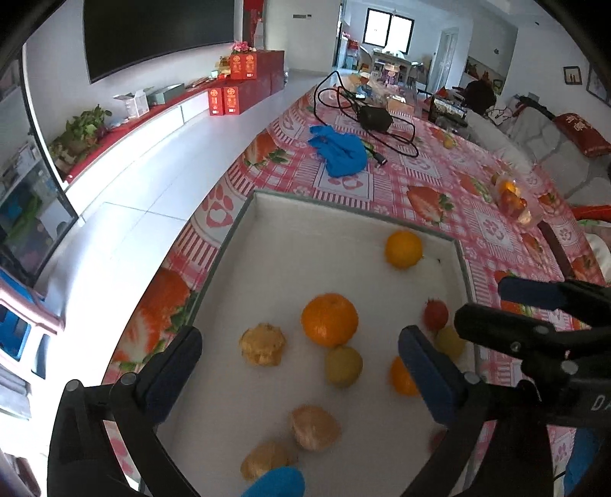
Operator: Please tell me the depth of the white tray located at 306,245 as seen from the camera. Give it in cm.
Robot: 21.6 cm.
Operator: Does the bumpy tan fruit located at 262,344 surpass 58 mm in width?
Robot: Nope.
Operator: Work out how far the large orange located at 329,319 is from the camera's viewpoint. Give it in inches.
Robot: 5.7 in.
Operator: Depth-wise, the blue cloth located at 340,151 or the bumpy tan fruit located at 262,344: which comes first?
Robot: The bumpy tan fruit.
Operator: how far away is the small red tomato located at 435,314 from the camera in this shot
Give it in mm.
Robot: 166 mm.
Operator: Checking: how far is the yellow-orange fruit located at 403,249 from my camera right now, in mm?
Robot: 193 mm.
